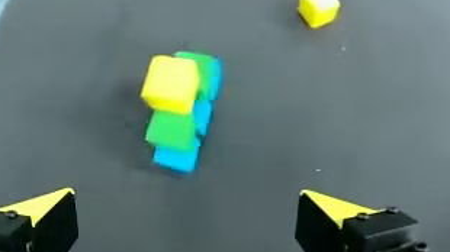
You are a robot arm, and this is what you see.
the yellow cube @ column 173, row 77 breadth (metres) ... 0.038
